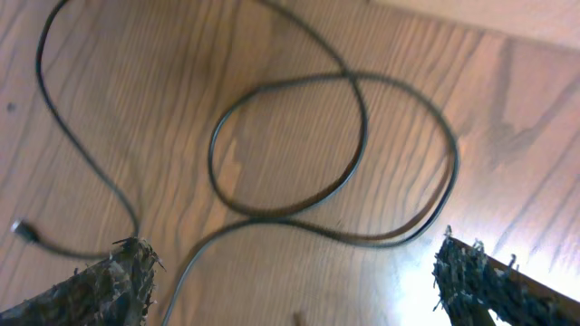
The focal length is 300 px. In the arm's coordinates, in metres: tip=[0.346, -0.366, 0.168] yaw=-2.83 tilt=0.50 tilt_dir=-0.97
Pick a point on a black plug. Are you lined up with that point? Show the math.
Black plug: at (21, 227)
Going straight down, the gripper lands at: (318, 209)
Gap right in the image: about -0.323 m
Gap up in the image: about -0.026 m
Image right, in the arm's axes = (cos(yaw), sin(yaw)) = (cos(-2.83), sin(-2.83)) = (-0.952, -0.307)
Image up, in the arm's axes = (-sin(yaw), cos(yaw)) = (0.307, -0.952)
Move = gap right * image right + gap up * image up = -0.323 * (-0.952, -0.307) + (-0.026) * (0.307, -0.952) = (0.300, 0.124) m
Goal = tip + move = (0.346, -0.366) + (0.300, 0.124) = (0.646, -0.242) m
Length of the move = sqrt(0.300^2 + 0.124^2) = 0.325 m
Lined up (within 0.02 m)? 0.325 >= 0.02, so no
